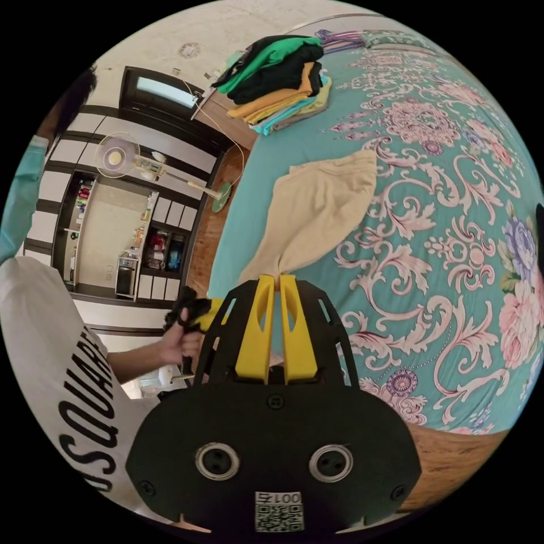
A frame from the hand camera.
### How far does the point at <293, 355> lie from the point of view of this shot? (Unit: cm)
It's roughly 6.6 cm from the lens.

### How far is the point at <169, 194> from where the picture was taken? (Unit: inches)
66.9 in, roughly.

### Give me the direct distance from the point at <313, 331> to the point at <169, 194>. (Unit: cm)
~244.3 cm

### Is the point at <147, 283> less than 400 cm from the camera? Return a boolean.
True

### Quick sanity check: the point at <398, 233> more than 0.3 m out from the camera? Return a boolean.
False

